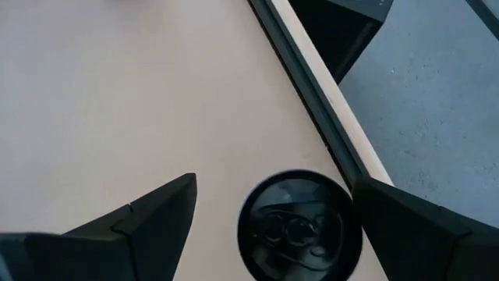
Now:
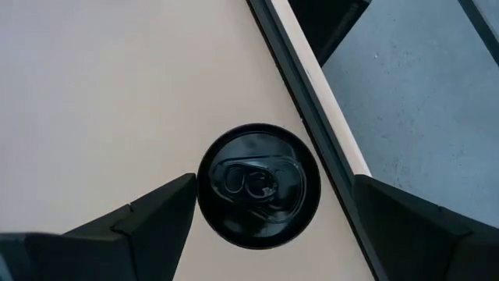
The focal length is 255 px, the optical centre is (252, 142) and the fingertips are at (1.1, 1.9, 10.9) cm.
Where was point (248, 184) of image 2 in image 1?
[288, 232]
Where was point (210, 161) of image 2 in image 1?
[249, 208]
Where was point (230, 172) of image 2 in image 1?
[269, 219]
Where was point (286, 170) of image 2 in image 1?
[324, 216]
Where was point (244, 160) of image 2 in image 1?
[282, 207]
